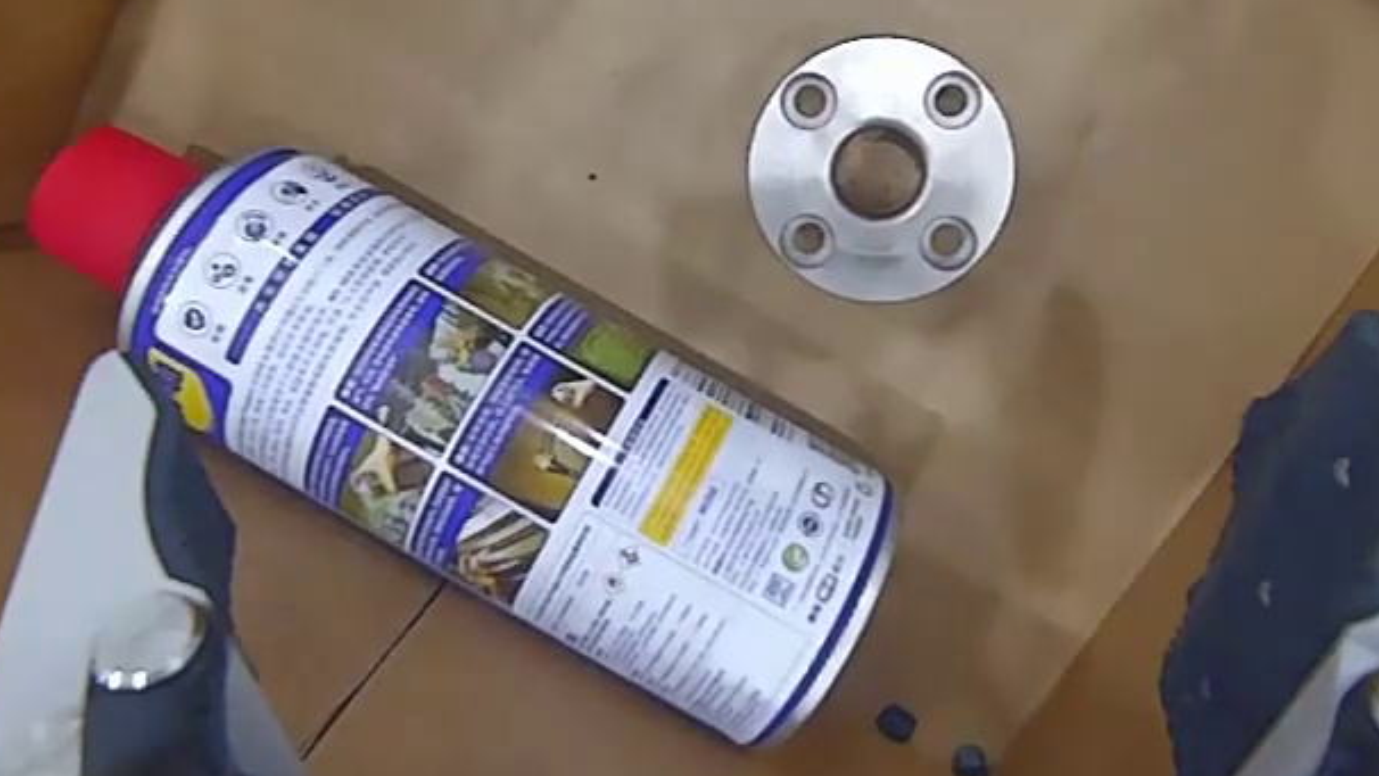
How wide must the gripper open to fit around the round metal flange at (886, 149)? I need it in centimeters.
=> Around 6 centimeters, I'd say.
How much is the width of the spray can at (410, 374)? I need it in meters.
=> 0.06 meters or so.
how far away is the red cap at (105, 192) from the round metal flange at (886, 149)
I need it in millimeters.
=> Best guess: 168 millimeters.
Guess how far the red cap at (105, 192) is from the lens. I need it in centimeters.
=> That's 23 centimeters.
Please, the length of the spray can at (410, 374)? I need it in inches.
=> Roughly 8 inches.
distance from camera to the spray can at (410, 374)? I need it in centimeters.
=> I'd estimate 21 centimeters.
